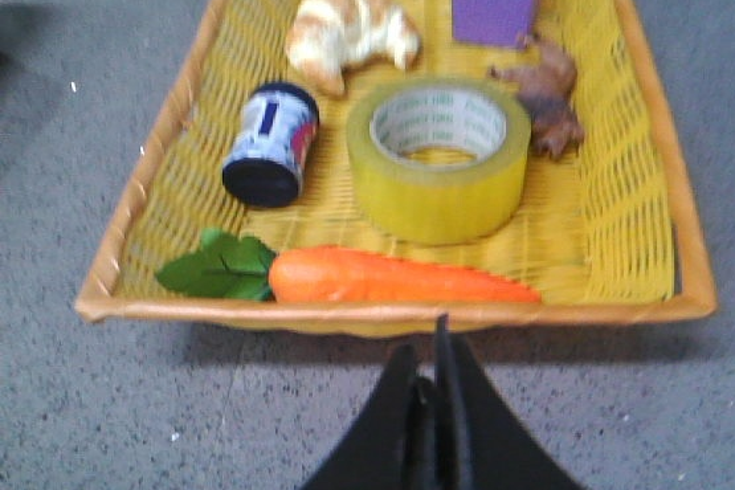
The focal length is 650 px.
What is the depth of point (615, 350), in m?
0.35
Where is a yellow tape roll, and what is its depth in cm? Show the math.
Location: (433, 204)
Opposite edges: (350, 161), (526, 161)
Span in pixels = 526 - 350 = 176 px
Actual span: about 10.1 cm
Distance from the camera = focal length * actual span / span in pixels = 650 * 10.1 / 176 = 37.3 cm
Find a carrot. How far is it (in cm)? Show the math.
Location: (325, 273)
Opposite edges: (269, 273), (489, 273)
Span in pixels = 489 - 269 = 220 px
Actual span: about 11.5 cm
Distance from the camera = focal length * actual span / span in pixels = 650 * 11.5 / 220 = 34.0 cm
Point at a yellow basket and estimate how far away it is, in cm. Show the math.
Location: (604, 237)
Opposite edges: (154, 126), (671, 122)
Span in pixels = sqrt((671 - 154)^2 + (126 - 122)^2) = 517 px
Actual span: about 29.7 cm
Distance from the camera = focal length * actual span / span in pixels = 650 * 29.7 / 517 = 37.3 cm
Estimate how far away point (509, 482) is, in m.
0.07
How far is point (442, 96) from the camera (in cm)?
41.8
